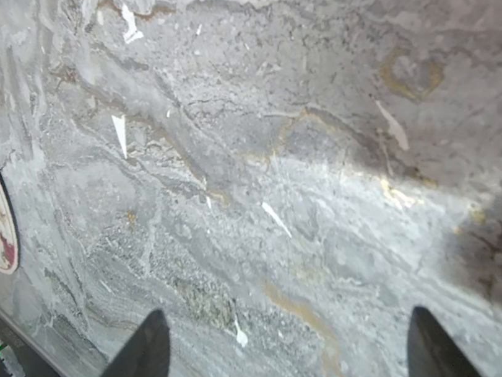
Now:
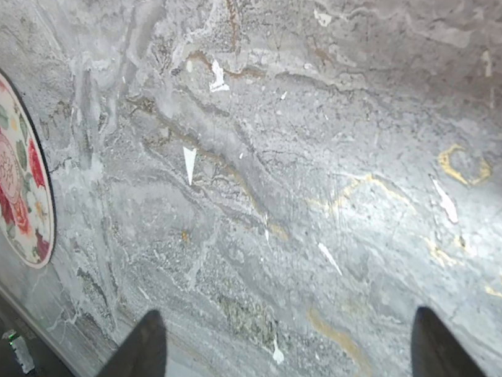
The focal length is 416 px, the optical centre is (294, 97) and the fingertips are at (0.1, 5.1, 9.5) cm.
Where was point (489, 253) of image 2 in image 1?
[452, 183]
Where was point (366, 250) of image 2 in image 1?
[313, 203]
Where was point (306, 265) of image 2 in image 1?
[253, 230]
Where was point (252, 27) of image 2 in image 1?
out of view
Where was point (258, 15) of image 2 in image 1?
out of view
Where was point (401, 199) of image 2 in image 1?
[342, 133]
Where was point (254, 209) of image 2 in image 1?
[191, 174]
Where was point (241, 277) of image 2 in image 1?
[192, 255]
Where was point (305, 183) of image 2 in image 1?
[237, 133]
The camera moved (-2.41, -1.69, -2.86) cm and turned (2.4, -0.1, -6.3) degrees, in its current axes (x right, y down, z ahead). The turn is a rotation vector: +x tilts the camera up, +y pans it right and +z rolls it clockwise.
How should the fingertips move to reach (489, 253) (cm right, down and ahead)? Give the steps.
In image 1: (452, 183)
Lens distortion: small
Corrected for the turn = (452, 183) rotated by (-2.4, 0.1, 6.3) degrees = (443, 218)
Parallax in x = 443 − 489 = -46 px
Pixels from centre = 443 − 294 = 149 px
Depth = (focal length × move right − pixels from centre × move ahead) ÷ parallax = (416 × (-2.41) − 149 × (-2.86)) ÷ (-46) = (-1002.56 − (-426.14)) ÷ (-46) = -576.42 ÷ (-46) = 12.5 cm
Right of the camera ≈ 5.9 cm
Down from the camera ≈ 4.4 cm
From the fingertips = (right, down, depth) − fingertips = (5.9, 4.4, 12.5) − (0.1, 5.1, 9.5) = (5.8, -0.7, 3.0) cm
Between the fingers? no
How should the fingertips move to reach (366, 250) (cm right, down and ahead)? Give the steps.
In image 1: (313, 203)
Lens distortion: small
Corrected for the turn = (313, 203) rotated by (-2.4, 0.1, 6.3) degrees = (301, 223)
Parallax in x = 301 − 366 = -65 px
Pixels from centre = 301 − 294 = 7 px
Depth = (focal length × move right − pixels from centre × move ahead) ÷ parallax = (416 × (-2.41) − 7 × (-2.86)) ÷ (-65) = (-1002.56 − (-20.02)) ÷ (-65) = -982.54 ÷ (-65) = 15.1 cm
Right of the camera ≈ 2.6 cm
Down from the camera ≈ 5.2 cm
From the fingertips = (right, down, depth) − fingertips = (2.6, 5.2, 15.1) − (0.1, 5.1, 9.5) = (2.5, 0.1, 5.6) cm
Between the fingers? no
